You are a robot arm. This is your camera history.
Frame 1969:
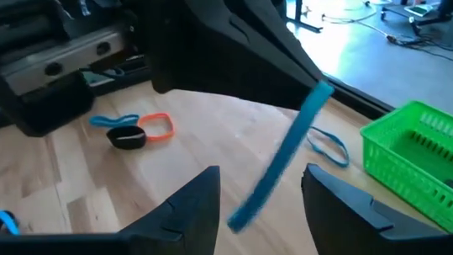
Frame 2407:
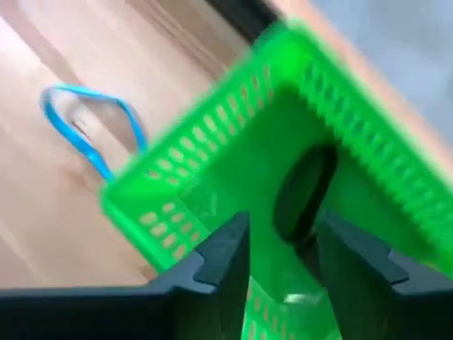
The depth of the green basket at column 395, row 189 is 15.0 centimetres.
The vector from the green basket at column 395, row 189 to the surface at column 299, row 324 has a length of 9.3 centimetres.
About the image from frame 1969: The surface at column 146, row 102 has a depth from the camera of 47.3 centimetres.
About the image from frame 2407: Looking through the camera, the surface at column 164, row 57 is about 18.7 centimetres away.
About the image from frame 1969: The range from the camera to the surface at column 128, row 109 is 46.2 centimetres.
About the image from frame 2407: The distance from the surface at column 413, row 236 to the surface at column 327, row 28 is 13.3 centimetres.
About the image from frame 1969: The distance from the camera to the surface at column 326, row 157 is 34.4 centimetres.
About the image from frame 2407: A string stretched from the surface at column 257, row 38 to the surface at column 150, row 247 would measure 12.5 centimetres.
